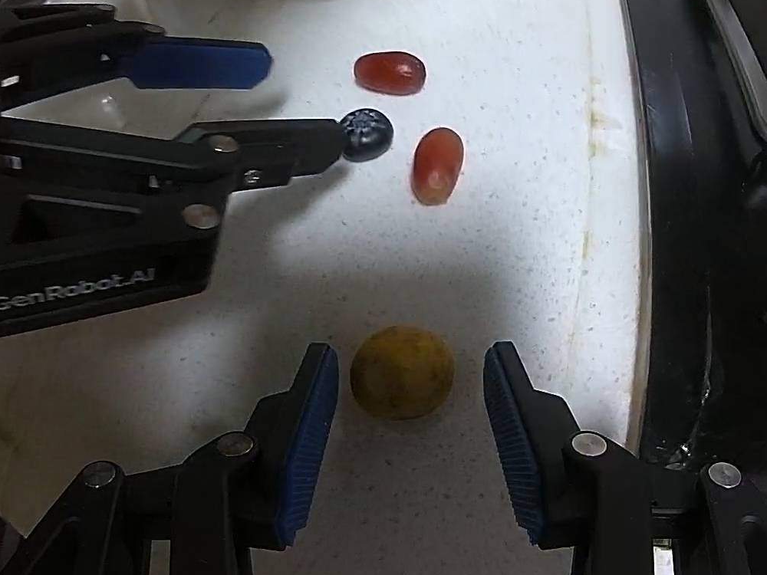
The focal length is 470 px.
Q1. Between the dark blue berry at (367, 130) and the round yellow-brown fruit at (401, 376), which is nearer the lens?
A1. The round yellow-brown fruit

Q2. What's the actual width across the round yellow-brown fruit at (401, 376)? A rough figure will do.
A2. Around 3 centimeters

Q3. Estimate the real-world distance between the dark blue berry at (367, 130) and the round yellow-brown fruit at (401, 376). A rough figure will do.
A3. Around 10 centimeters

